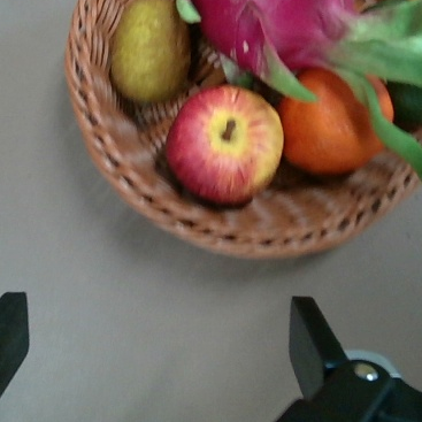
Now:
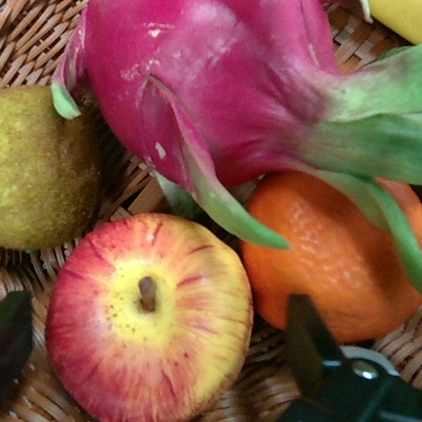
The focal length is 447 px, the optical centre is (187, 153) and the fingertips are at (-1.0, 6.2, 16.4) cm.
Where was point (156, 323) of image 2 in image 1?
[235, 144]
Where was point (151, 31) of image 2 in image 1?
out of view
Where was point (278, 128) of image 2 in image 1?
[316, 42]
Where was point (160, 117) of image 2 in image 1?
[250, 27]
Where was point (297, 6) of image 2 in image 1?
out of view
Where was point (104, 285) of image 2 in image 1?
[206, 122]
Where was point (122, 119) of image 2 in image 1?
[224, 25]
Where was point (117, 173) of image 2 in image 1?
[194, 62]
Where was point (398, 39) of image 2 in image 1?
out of view
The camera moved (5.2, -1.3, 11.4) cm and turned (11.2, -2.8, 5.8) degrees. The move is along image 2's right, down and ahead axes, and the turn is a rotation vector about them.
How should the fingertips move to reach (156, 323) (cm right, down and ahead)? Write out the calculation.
Match in image 1: (235, 144)
Lens distortion: small
Corrected for the turn = (235, 144) rotated by (-11.2, 2.8, -5.8) degrees = (261, 226)
Disparity in x = 261 - 156 = 105 px
Pixels from centre = 261 - 187 = 74 px
Depth = (focal length · move right - pixels from centre · move ahead) / disparity = (447 · 5.2 - 74 · 11.4) / 105 = (2324.4 - 843.6) / 105 = 1480.8 / 105 = 14.1 cm
Right of the camera = (x - centre x) · depth / focal length = (156 - 187) · 14.1 / 447 = -1.0 cm
Down from the camera = (y - centre y) · depth / focal length = (323 - 153) · 14.1 / 447 = 5.4 cm
From the fingertips = (right, down, depth) - fingertips = (-1.0, 5.4, 14.1) - (-1.0, 6.2, 16.4) = (0.0, -0.8, -2.3) cm
Would closing now pinch that exact spot? maybe
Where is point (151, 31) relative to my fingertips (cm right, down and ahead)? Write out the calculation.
Match in image 1: out of view, so can't triangulate
Depth by eye ≈ 14.5 cm
Right of the camera = (x - centre x) · depth / focal length = (151 - 187) · 14.5 / 447 = -1.2 cm
Down from the camera = (y - centre y) · depth / focal length = (31 - 153) · 14.5 / 447 = -4.0 cm
From the fingertips = (right, down, depth) - fingertips = (-1.2, -4.0, 14.5) - (-1.0, 6.2, 16.4) = (-0.2, -10.2, -1.9) cm
Would closing now pinch that exact spot? no
